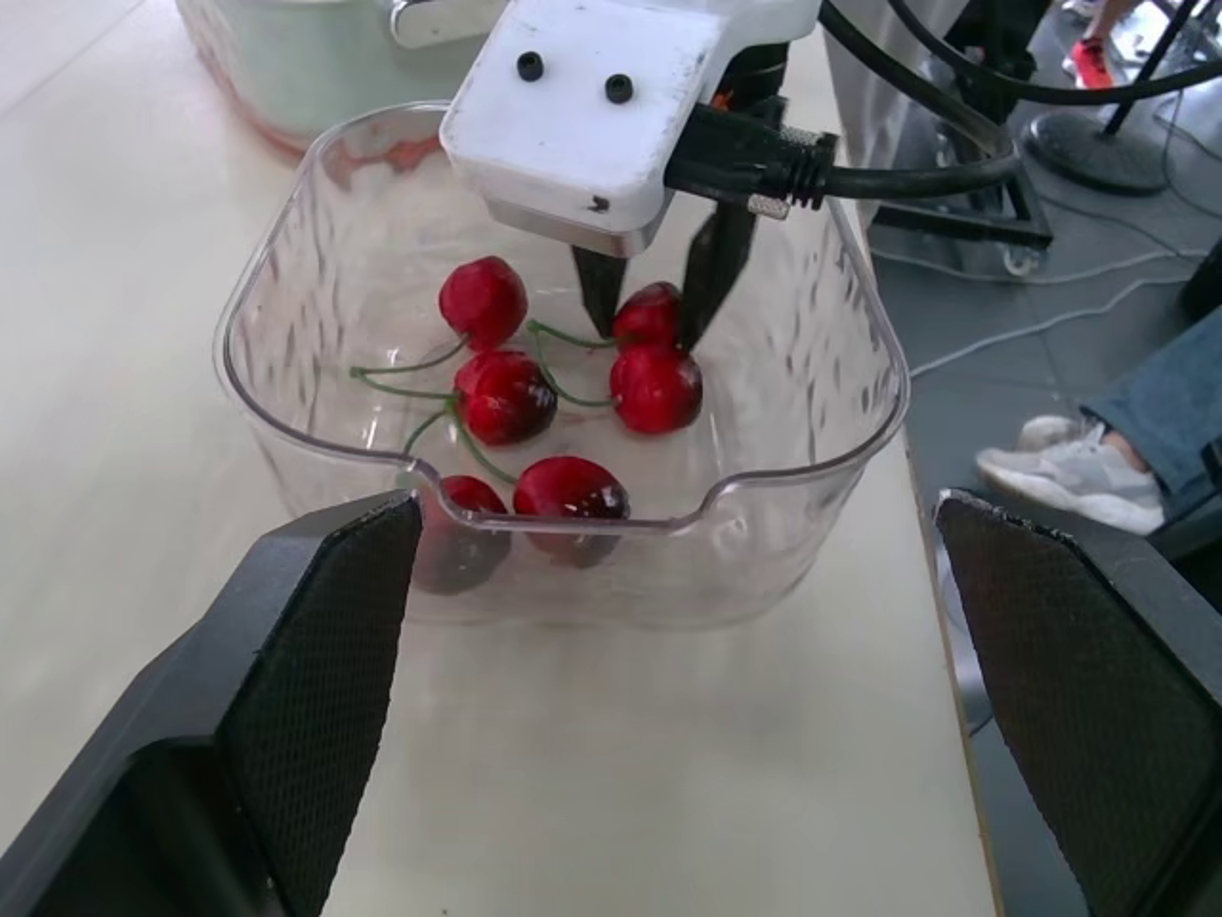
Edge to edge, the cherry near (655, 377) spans 2.9 centimetres.
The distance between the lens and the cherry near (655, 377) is 23.5 centimetres.
